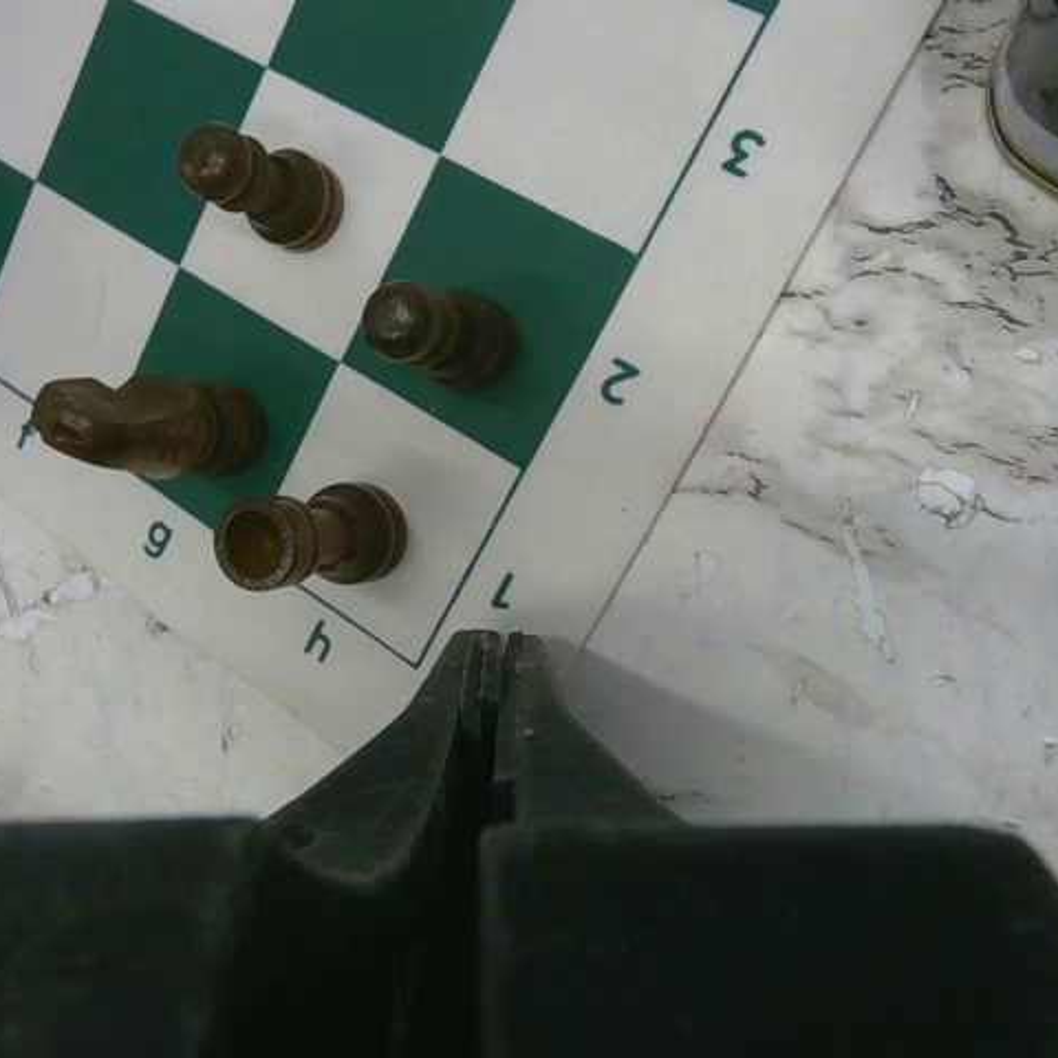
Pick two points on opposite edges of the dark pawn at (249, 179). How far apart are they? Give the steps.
Real size ≈ 2.7 cm
Edges: (181, 145), (339, 224)
Size in the image = √((339 - 181)² + (224 - 145)²) = 177 px
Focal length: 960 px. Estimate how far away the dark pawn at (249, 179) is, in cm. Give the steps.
Distance from the camera = focal length × real size / size in the image = 960 × 2.7 / 177 = 14.6 cm
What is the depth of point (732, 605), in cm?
14.2
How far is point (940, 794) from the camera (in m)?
0.135
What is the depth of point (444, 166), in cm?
15.1
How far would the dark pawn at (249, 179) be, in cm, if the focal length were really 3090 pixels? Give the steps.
Distance from the camera = focal length × real size / size in the image = 3090 × 2.7 / 177 = 47.1 cm
